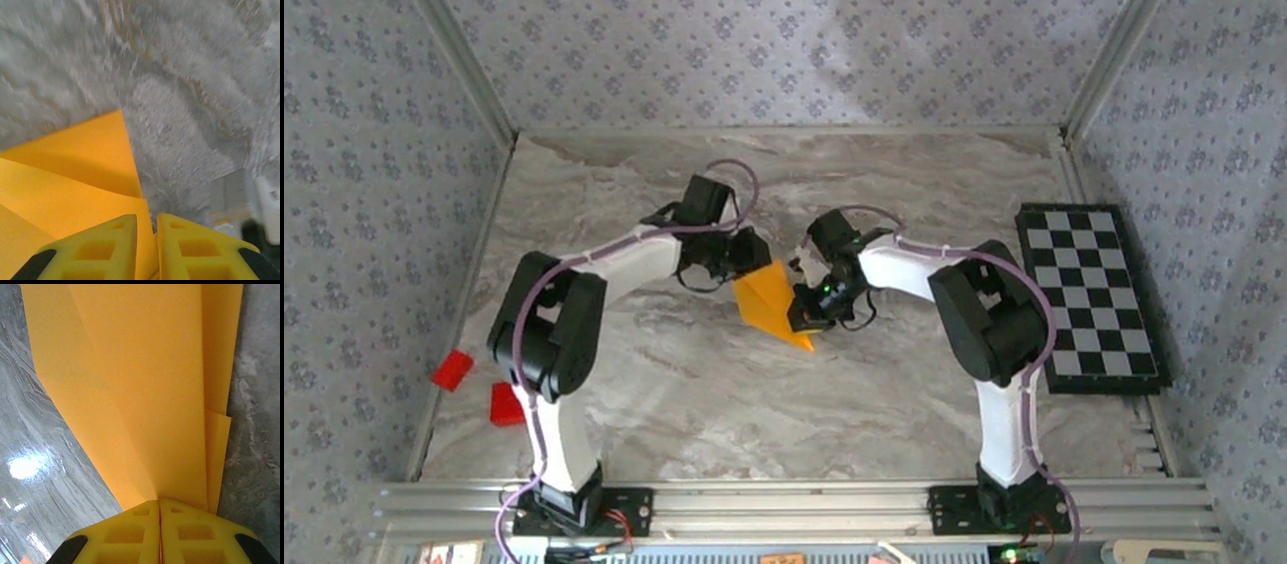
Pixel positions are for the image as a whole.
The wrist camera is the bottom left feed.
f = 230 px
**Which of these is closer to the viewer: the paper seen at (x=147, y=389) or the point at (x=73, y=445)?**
The paper seen at (x=147, y=389)

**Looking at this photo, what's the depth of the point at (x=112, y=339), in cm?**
7.3 cm

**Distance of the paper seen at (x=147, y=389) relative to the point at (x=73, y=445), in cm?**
6.6 cm

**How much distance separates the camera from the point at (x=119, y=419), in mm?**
88 mm

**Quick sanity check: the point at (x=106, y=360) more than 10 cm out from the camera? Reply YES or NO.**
NO

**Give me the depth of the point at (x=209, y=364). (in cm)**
5.9 cm

